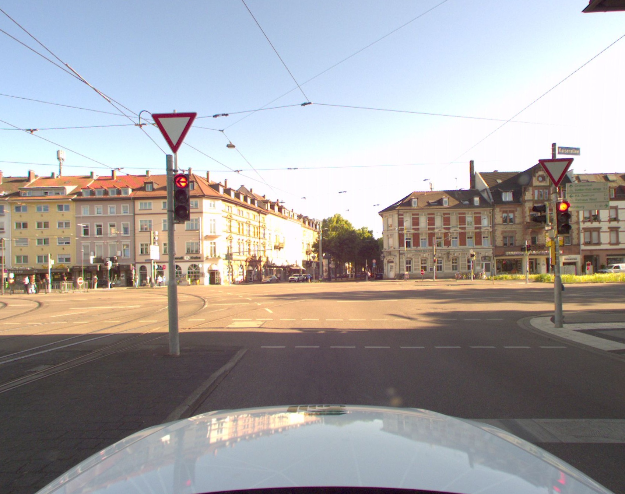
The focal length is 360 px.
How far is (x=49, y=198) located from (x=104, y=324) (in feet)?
201

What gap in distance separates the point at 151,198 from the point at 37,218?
19.1 meters

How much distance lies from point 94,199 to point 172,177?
61.6 meters

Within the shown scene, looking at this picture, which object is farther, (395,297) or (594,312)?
(395,297)

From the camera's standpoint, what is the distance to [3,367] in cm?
546

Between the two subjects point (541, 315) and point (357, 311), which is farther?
point (357, 311)

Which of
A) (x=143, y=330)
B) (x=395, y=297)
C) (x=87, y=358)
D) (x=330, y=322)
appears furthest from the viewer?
(x=395, y=297)

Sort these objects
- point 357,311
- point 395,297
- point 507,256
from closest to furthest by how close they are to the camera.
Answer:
point 357,311 < point 395,297 < point 507,256

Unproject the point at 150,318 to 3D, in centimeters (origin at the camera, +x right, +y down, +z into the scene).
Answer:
(-521, 228, 1138)

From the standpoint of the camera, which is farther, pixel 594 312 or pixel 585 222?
pixel 585 222

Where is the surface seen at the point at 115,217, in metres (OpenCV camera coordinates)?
(-32.13, -4.59, 58.65)

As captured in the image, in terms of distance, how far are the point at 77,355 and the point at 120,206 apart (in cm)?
5965

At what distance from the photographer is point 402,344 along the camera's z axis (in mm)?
7110

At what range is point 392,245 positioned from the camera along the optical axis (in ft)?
193

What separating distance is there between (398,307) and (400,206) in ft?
152

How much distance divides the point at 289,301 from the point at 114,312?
7.23m

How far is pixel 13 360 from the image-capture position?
603 centimetres

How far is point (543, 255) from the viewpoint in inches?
2225

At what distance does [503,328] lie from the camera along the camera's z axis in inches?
353

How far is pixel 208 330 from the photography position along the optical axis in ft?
28.4

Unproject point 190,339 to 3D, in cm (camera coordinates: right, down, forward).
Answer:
(-264, 198, 764)

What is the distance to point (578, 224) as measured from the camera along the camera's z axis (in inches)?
2259

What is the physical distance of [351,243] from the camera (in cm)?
6967
